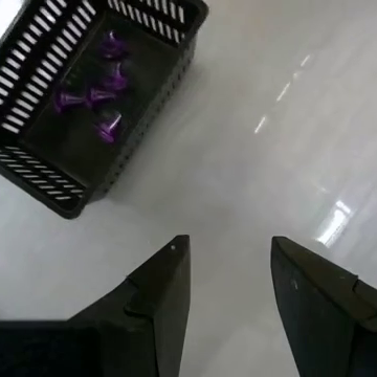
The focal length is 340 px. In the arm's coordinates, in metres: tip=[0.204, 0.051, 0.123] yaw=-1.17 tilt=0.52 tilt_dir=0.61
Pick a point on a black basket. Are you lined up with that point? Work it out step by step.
Black basket: at (77, 99)
Spot straight below the gripper: (238, 248)
Gap right in the image ≈ -0.120 m
Gap up in the image ≈ 0.113 m
Image right, in the arm's axes = (cos(yaw), sin(yaw)) = (cos(-1.17), sin(-1.17)) = (0.390, -0.921)
Image up, in the arm's axes = (-sin(yaw), cos(yaw)) = (0.921, 0.390)
Move = gap right × image right + gap up × image up = -0.120 × (0.390, -0.921) + 0.113 × (0.921, 0.390) = (0.057, 0.155) m
Target = tip + move = (0.204, 0.051) + (0.057, 0.155) = (0.261, 0.206) m
Distance to move = √(0.057² + 0.155²) = 0.165 m
Lined up (within 0.02 m)? 0.165 ≥ 0.02, so no
